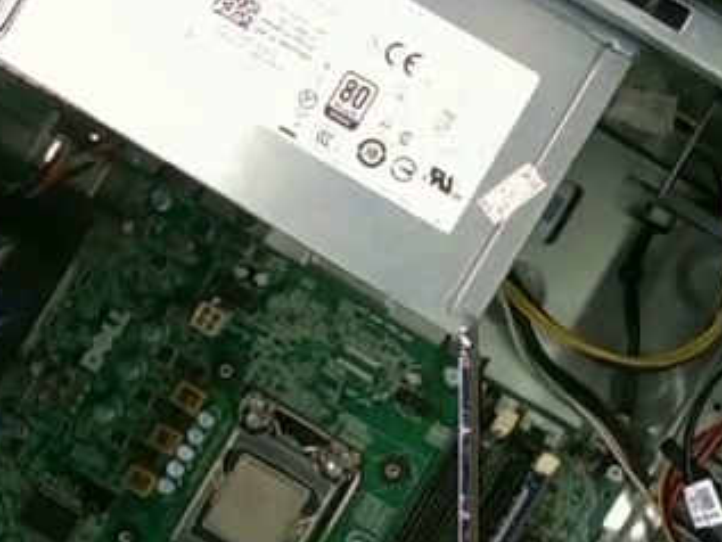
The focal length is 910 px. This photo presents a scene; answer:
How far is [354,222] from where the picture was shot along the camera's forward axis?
20.9 cm

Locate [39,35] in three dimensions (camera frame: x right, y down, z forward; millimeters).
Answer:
(-74, -55, 215)

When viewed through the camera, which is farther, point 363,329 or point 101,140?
point 363,329

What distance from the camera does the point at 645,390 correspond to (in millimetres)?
352

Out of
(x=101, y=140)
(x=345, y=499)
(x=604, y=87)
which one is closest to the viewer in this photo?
(x=604, y=87)

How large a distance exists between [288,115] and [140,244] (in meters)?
0.162

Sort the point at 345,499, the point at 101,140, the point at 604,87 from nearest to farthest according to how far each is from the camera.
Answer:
the point at 604,87 → the point at 101,140 → the point at 345,499

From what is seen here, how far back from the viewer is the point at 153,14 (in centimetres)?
21.4

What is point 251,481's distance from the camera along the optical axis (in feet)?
1.127

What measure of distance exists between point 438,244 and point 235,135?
5.3cm

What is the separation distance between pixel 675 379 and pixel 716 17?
0.191m

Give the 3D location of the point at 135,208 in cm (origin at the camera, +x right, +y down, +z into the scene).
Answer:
(-8.7, -2.4, 35.6)

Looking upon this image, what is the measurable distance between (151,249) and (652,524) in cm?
22.2

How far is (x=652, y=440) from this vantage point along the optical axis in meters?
0.348

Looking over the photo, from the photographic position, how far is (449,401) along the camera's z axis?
1.139ft

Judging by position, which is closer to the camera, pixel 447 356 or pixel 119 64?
pixel 119 64

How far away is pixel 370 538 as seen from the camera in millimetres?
346

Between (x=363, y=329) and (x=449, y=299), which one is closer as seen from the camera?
(x=449, y=299)

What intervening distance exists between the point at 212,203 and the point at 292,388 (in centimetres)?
7.8

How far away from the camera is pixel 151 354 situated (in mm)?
353

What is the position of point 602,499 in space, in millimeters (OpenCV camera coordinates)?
(93, 88, 340)

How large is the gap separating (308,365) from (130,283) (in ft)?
0.248

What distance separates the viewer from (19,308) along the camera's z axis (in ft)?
0.965
